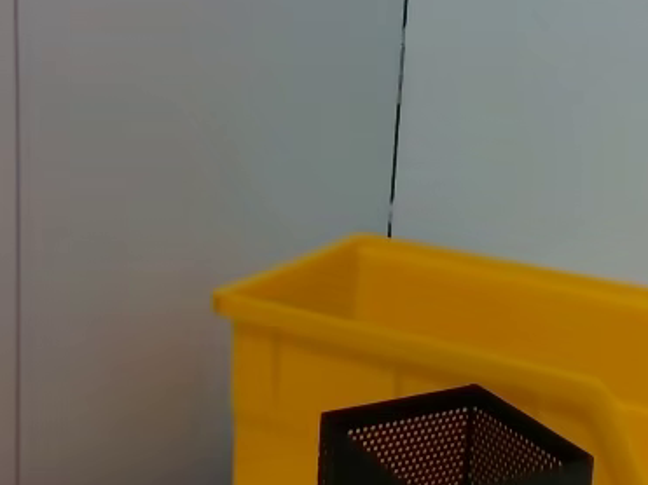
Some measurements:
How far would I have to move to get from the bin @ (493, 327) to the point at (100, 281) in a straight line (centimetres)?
approx 20.0 centimetres
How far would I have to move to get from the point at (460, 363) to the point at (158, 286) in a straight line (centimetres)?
approx 20.4 centimetres
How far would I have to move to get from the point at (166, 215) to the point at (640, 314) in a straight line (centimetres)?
approx 24.7 centimetres
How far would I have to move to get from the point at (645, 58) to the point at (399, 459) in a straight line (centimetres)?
approx 43.2 centimetres
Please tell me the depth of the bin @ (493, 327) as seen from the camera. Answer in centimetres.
Maybe 55.4 centimetres.
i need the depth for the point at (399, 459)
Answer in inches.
Approximately 16.0 inches.
